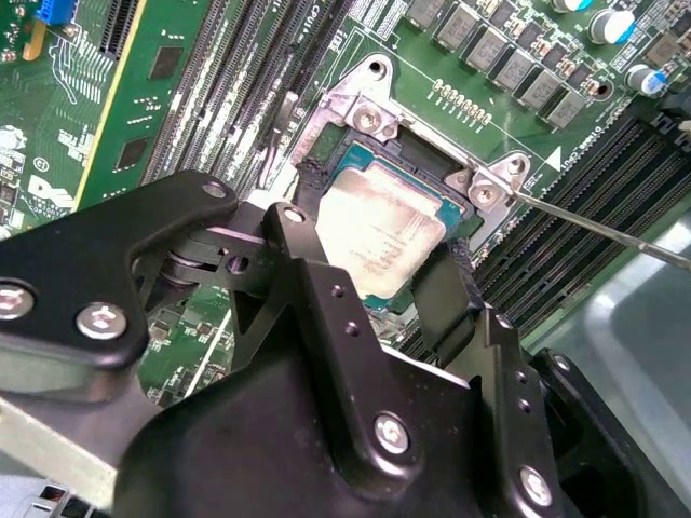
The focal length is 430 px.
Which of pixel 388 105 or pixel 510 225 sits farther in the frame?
pixel 510 225

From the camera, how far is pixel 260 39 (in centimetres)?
12.4

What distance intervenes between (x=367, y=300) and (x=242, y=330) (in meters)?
0.069

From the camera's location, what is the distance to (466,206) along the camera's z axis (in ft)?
0.480

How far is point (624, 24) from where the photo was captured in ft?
0.369

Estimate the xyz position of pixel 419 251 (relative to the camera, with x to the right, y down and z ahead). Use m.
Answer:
(0.027, -0.002, 0.151)

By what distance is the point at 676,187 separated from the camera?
14.1cm

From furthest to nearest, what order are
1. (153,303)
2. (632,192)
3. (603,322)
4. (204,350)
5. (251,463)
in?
(204,350) → (603,322) → (632,192) → (153,303) → (251,463)

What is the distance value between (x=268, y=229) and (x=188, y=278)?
2.3 centimetres

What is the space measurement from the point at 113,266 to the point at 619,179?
0.491 ft

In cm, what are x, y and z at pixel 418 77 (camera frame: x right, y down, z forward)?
(2.3, -5.4, 12.9)

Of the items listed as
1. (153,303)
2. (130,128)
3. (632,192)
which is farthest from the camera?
(632,192)

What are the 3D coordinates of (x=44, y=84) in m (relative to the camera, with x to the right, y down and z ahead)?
(-0.095, -0.055, 0.134)

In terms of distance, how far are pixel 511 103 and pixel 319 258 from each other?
0.270 feet

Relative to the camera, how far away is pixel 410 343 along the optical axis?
184mm

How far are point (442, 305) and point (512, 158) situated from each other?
5.4cm

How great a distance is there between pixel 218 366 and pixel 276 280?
11.8cm

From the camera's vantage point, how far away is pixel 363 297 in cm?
16.3

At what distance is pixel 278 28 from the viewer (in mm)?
122

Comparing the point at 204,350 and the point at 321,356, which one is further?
the point at 204,350

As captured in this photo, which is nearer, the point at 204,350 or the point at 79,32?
the point at 79,32

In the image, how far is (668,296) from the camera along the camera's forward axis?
0.147 m

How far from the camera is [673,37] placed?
12.1 centimetres
